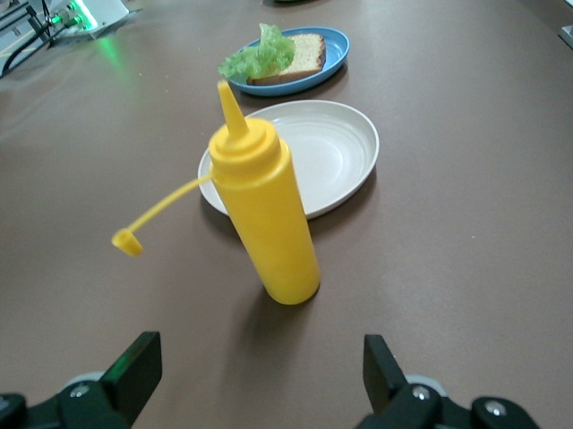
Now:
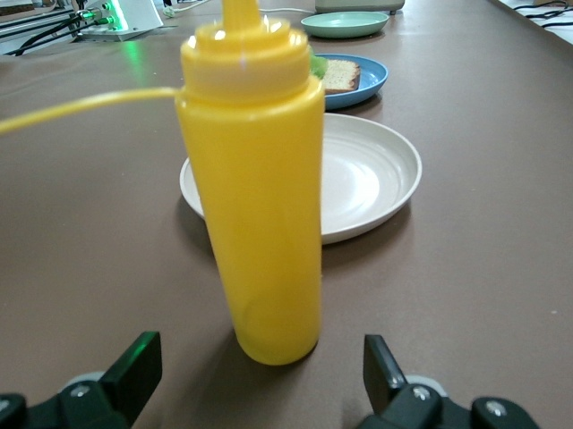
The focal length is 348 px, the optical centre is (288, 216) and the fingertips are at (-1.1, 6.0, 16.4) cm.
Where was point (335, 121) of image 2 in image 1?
[309, 107]
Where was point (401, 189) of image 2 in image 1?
[366, 160]
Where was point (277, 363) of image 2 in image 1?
[295, 302]
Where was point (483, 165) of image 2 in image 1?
[431, 123]
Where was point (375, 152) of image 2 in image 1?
[344, 129]
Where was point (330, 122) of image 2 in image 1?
[305, 108]
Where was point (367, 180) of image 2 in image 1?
[341, 154]
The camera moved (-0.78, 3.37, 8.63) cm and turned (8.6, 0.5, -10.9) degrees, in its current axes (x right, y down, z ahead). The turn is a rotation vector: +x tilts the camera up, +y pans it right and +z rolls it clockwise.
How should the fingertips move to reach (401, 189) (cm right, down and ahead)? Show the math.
Same point in image 1: (366, 160)
Lens distortion: small
Corrected for the turn = (366, 160) rotated by (-8.6, -0.5, 10.9) degrees = (366, 228)
Disparity in y = 228 - 189 = 39 px
Pixels from centre = 228 - 216 = 12 px
Depth = (focal length * move down - pixels from centre * move ahead) / disparity = (348 * 3.37 - 12 * 8.63) / 39 = (1172.76 - 103.56) / 39 = 1069.2 / 39 = 27.4 cm
Right of the camera = (x - centre x) * depth / focal length = (401 - 288) * 27.4 / 348 = 8.9 cm
Down from the camera = (y - centre y) * depth / focal length = (189 - 216) * 27.4 / 348 = -2.1 cm
From the fingertips = (right, down, depth) - fingertips = (8.9, -2.1, 27.4) - (-1.1, 6.0, 16.4) = (10.0, -8.1, 11.0) cm
Between the fingers? no
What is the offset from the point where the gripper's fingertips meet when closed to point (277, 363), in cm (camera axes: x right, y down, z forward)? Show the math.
Same point in image 1: (295, 302)
Lens distortion: small
Corrected for the turn = (295, 302) rotated by (-8.6, -0.5, 10.9) degrees = (270, 359)
Disparity in x = 270 - 277 = -7 px, too small to triangulate
Depth ~ 17.3 cm
Right of the camera = (x - centre x) * depth / focal length = (277 - 288) * 17.3 / 348 = -0.5 cm
Down from the camera = (y - centre y) * depth / focal length = (363 - 216) * 17.3 / 348 = 7.3 cm
From the fingertips = (right, down, depth) - fingertips = (-0.5, 7.3, 17.3) - (-1.1, 6.0, 16.4) = (0.6, 1.3, 0.9) cm
Between the fingers? maybe
